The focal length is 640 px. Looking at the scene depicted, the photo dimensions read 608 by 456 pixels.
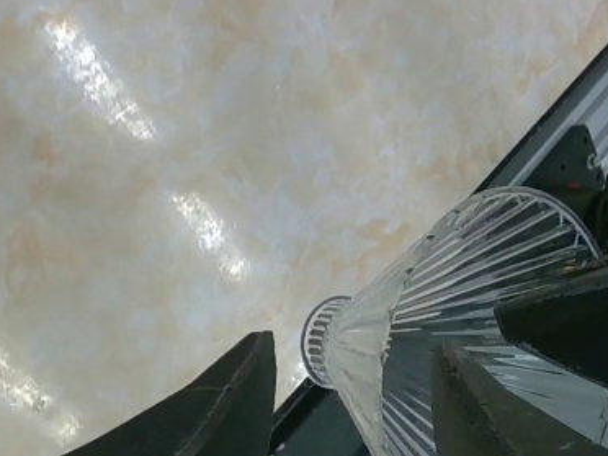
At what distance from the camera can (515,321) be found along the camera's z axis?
0.189m

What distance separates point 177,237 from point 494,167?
0.272m

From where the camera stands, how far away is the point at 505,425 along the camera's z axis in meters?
0.088

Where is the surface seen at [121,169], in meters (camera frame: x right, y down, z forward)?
(-0.093, -0.030, 0.336)

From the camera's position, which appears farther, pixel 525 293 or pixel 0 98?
pixel 0 98

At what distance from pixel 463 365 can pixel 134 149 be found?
0.848ft

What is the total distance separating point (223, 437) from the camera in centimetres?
9.2

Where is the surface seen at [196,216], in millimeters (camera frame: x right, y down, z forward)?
(-59, -6, 362)

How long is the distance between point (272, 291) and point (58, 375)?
0.131 m

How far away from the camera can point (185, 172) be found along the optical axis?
1.168 feet

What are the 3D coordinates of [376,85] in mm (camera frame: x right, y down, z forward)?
(49, -94, 427)

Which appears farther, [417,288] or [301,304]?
[301,304]

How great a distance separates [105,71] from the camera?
327mm

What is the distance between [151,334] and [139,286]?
0.028 metres

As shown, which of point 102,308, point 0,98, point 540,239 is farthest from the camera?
point 102,308

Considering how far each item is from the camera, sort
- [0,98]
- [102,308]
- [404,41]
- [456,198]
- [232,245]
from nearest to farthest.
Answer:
[0,98]
[102,308]
[232,245]
[404,41]
[456,198]

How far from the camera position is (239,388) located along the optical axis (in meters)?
0.108

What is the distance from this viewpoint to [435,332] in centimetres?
19.5

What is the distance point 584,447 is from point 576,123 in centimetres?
53.0

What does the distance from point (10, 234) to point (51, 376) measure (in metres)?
0.074

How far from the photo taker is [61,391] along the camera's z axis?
0.329 metres

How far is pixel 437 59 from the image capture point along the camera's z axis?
0.457 meters

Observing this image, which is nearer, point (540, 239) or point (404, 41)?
point (540, 239)
